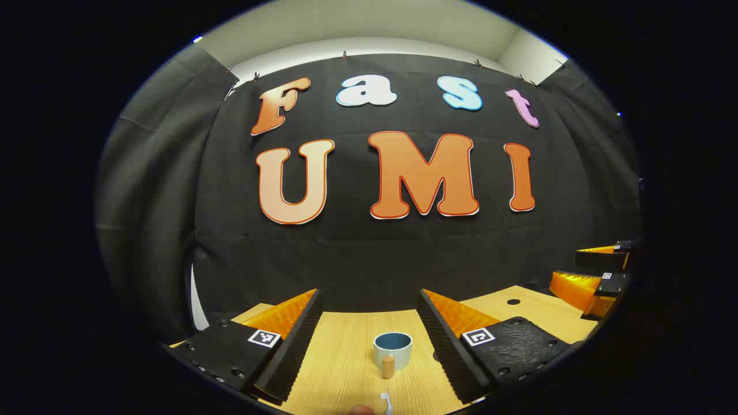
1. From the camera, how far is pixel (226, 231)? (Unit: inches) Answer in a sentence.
Pixel (226, 231) lies at roughly 23.0 inches from the camera.
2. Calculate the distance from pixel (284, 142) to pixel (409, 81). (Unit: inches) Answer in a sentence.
The vector from pixel (284, 142) to pixel (409, 81) has a length of 22.9 inches.
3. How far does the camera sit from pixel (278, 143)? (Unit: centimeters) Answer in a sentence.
From where the picture was taken, pixel (278, 143) is about 58.1 centimeters away.
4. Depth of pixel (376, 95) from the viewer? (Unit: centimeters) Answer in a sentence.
The distance from the camera to pixel (376, 95) is 57.8 centimeters.
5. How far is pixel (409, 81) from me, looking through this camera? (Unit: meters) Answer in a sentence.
The estimated depth of pixel (409, 81) from the camera is 0.580 meters.
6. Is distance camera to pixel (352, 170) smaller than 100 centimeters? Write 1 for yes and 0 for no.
1
